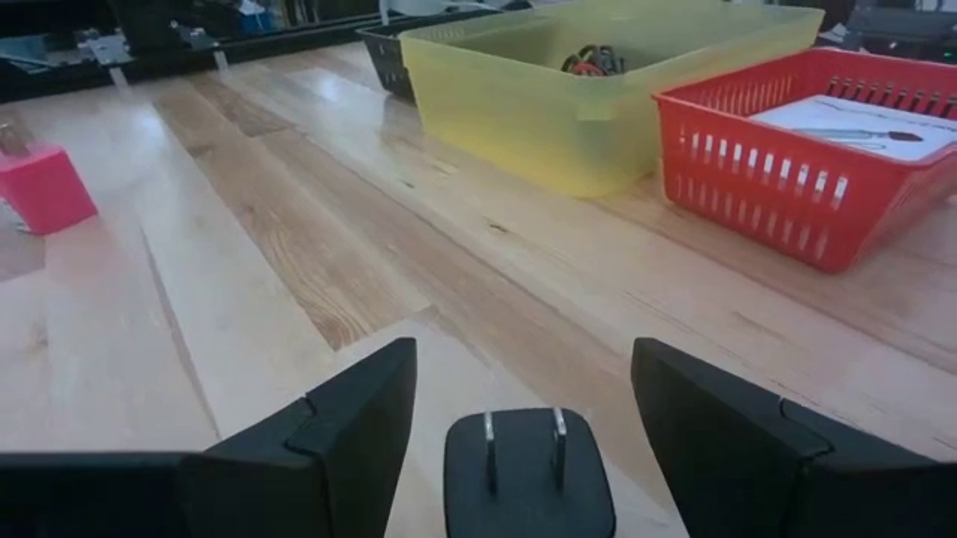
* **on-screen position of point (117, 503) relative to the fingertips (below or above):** below
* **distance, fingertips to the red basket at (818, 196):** 0.157 meters
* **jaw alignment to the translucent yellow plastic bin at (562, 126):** 0.031 meters right / 0.038 meters up
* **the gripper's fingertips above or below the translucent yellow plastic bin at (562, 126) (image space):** below
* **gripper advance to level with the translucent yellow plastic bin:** 0.165 meters
